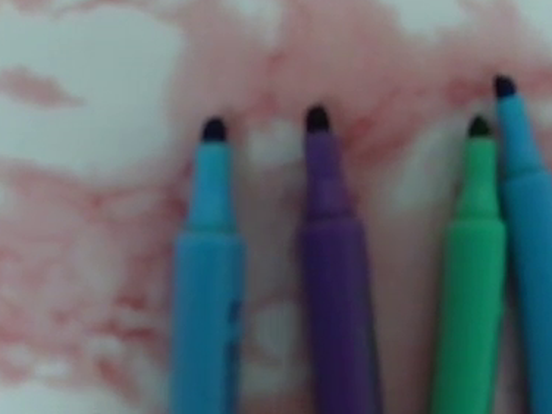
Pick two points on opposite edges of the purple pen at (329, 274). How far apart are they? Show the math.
True span ≈ 1.4 cm
Edges: (302, 277), (368, 271)
Span in the image = sqrt((368 - 302)^2 + (277 - 271)^2) = 66 px
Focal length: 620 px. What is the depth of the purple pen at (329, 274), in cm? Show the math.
Distance from the camera = focal length * true span / span in the image = 620 * 1.4 / 66 = 13.2 cm
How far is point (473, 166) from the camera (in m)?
0.132
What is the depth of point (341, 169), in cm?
13.4
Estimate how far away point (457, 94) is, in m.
0.145
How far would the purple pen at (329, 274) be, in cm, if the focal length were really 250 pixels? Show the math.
Distance from the camera = focal length * true span / span in the image = 250 * 1.4 / 66 = 5.3 cm
